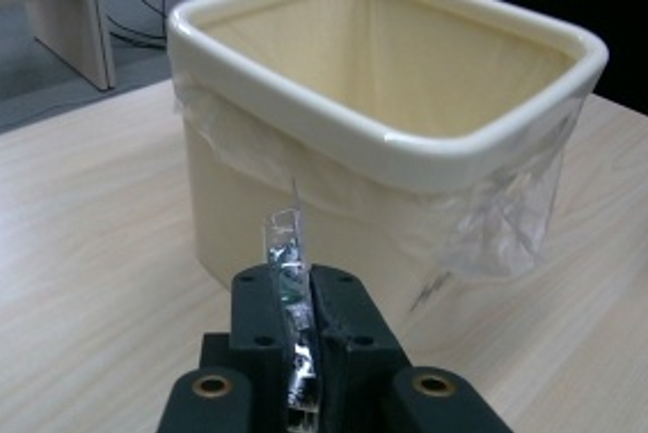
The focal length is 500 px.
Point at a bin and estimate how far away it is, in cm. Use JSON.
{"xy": [340, 88], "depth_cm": 33.4}
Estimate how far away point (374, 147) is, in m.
0.16
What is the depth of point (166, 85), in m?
0.48
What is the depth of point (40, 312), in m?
0.29
